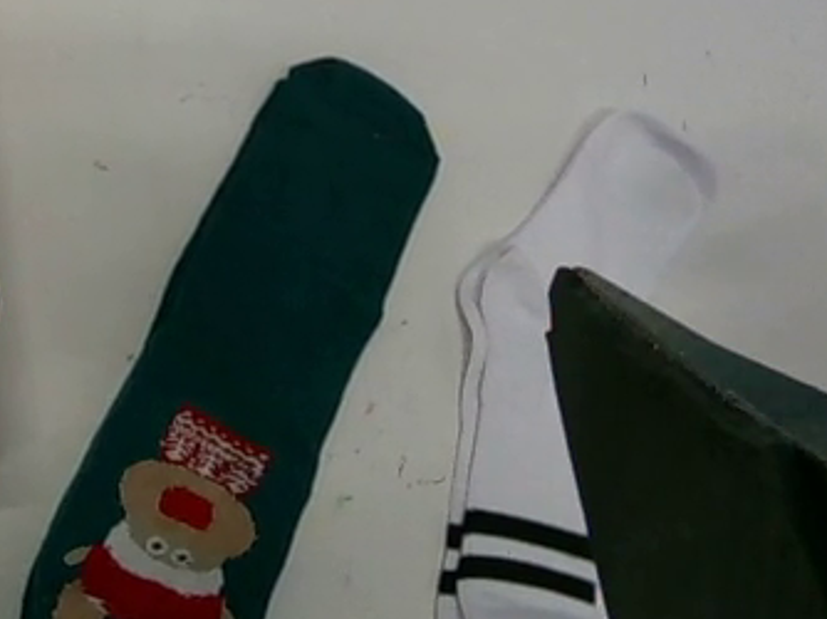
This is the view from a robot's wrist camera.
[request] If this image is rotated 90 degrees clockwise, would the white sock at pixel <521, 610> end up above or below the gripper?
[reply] Below
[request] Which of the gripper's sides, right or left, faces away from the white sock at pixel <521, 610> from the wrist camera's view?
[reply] Left
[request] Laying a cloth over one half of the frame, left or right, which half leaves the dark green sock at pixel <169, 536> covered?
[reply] Left
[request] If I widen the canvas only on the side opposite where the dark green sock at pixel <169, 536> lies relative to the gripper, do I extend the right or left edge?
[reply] Right
